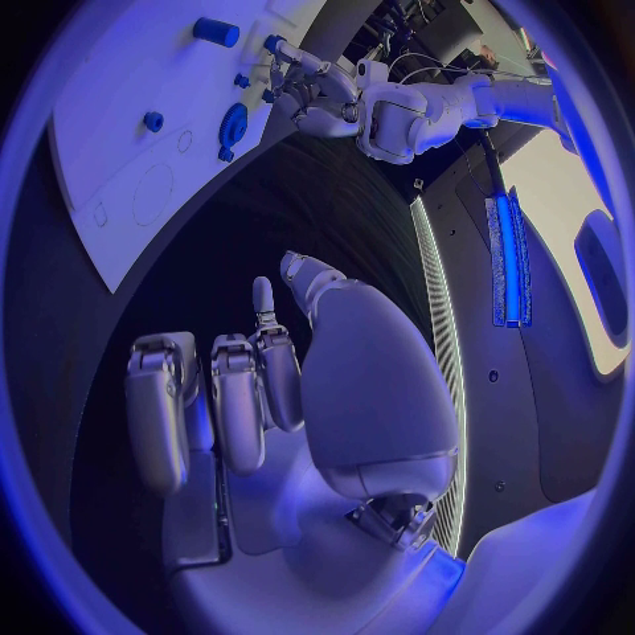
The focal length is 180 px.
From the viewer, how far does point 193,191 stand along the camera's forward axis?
0.727 ft

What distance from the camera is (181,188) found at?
189mm

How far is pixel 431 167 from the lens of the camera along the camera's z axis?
2.19 metres

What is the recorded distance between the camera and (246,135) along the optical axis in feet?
0.89

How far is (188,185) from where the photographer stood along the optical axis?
20.0 cm

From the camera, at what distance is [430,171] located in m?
2.25

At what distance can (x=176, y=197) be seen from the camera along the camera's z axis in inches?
7.40
